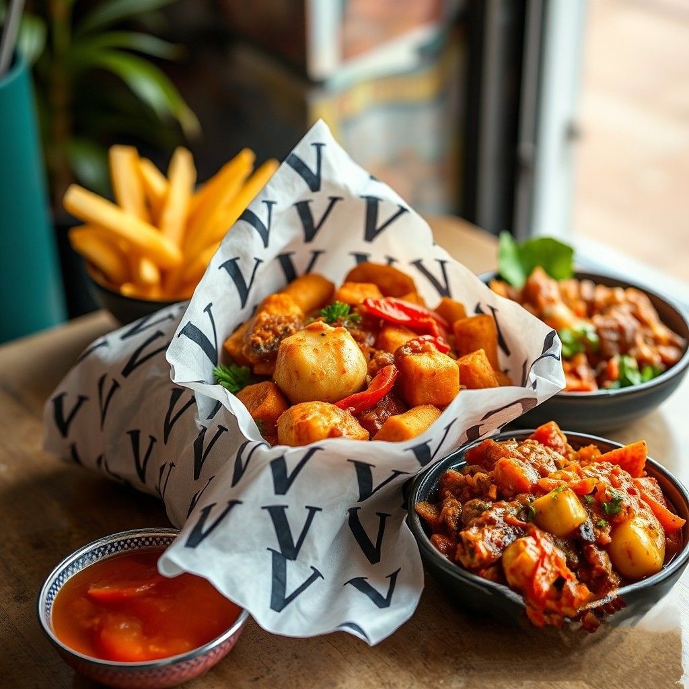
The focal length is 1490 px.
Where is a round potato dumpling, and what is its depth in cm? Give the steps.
Location: (319, 365)
Opposite edges: (275, 368), (365, 361)
Size in pixels = √((365 − 275)² + (368 − 361)²) = 90 px
True size ≈ 4.3 cm
Depth = focal length × true size / size in pixels = 1490 × 4.3 / 90 = 71.2 cm
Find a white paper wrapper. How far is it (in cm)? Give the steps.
Location: (223, 461)
Opposite edges: (227, 593), (368, 175)
Size in pixels = √((368 − 227)² + (593 − 175)²) = 441 px
True size ≈ 21.6 cm
Depth = focal length × true size / size in pixels = 1490 × 21.6 / 441 = 73.0 cm
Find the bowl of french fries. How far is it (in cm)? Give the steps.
Location: (158, 227)
Opposite edges: (89, 275), (271, 159)
Size in pixels = √((271 − 89)² + (275 − 159)²) = 216 px
True size ≈ 13.4 cm
Depth = focal length × true size / size in pixels = 1490 × 13.4 / 216 = 92.4 cm
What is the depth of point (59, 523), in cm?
79.1
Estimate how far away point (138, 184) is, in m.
0.964
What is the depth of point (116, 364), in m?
0.793
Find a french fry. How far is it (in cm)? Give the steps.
Location: (132, 204)
Opposite edges: (119, 145), (147, 283)
Size in pixels = √((147 − 119)² + (283 − 145)²) = 141 px
True size ≈ 9.0 cm
Depth = focal length × true size / size in pixels = 1490 × 9.0 / 141 = 95.1 cm
